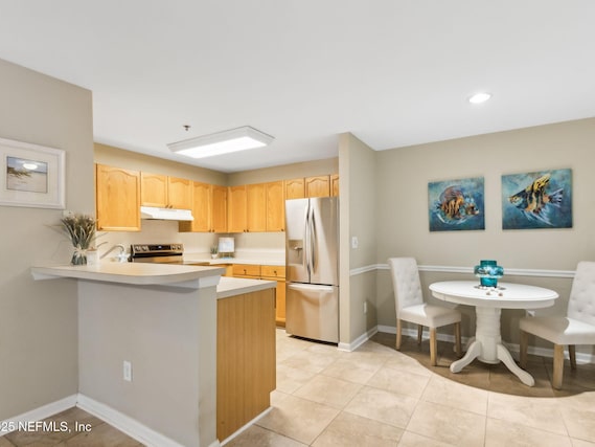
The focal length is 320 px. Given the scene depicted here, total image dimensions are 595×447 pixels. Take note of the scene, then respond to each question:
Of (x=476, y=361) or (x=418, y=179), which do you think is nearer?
(x=476, y=361)

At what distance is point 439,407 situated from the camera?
229cm

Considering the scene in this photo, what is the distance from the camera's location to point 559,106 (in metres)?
2.74

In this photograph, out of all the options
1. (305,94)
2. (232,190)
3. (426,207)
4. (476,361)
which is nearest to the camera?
(305,94)

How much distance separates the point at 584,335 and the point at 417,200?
205 centimetres

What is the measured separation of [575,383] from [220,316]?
116 inches

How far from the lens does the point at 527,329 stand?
9.15ft

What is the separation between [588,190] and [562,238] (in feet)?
1.69

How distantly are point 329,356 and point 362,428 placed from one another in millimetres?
1278

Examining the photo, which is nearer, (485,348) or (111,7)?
(111,7)

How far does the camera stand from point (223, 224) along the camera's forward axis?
5.46 meters

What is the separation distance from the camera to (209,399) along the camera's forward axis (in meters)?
1.83

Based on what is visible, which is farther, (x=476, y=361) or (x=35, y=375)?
(x=476, y=361)

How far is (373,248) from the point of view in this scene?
4137mm

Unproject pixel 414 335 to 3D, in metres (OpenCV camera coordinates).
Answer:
(1.46, 1.39, 3.93)

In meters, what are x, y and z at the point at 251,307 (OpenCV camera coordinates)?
(-0.31, 0.57, 2.18)

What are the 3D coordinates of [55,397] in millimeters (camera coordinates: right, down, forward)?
(-1709, 1232, 2352)

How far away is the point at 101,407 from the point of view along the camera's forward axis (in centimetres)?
229

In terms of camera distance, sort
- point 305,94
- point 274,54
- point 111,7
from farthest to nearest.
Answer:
point 305,94 > point 274,54 > point 111,7

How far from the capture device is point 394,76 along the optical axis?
2269 mm

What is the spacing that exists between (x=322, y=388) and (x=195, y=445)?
1.15m

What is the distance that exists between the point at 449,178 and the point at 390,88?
1755 millimetres

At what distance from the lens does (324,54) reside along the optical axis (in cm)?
200
